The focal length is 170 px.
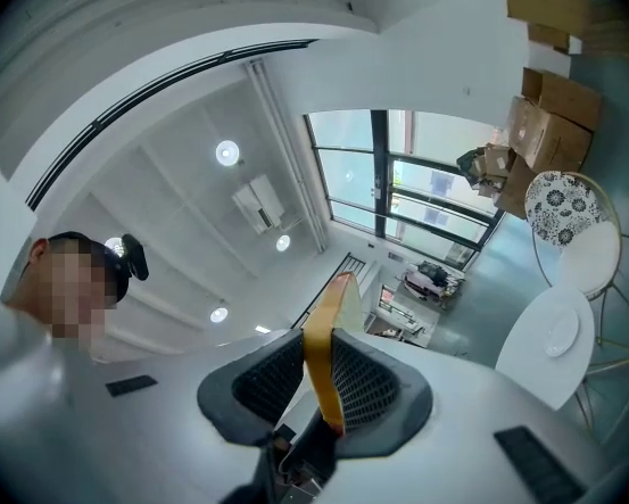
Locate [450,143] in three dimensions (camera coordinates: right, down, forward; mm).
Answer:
(2825, -2216, 2624)

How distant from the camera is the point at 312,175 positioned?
5.717m

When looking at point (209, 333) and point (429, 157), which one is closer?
point (429, 157)

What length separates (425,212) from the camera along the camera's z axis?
426.7 cm

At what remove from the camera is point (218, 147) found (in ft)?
12.153

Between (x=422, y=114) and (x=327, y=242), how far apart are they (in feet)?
22.252

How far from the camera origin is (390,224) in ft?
18.383

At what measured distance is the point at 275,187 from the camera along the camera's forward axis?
670.5 centimetres

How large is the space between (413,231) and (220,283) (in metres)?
7.862

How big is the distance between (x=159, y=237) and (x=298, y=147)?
549.0 cm

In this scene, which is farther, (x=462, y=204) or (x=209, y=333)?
(x=209, y=333)

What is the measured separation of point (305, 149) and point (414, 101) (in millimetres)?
3519

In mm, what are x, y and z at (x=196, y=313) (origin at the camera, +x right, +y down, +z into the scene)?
(-5375, 2827, 6730)

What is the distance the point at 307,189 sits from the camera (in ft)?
20.507

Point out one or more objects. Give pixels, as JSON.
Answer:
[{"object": "bread", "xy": [322, 349]}, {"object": "plate", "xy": [562, 335]}]

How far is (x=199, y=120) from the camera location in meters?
3.774

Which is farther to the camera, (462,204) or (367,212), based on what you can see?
(367,212)

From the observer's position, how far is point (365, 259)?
759.6 centimetres
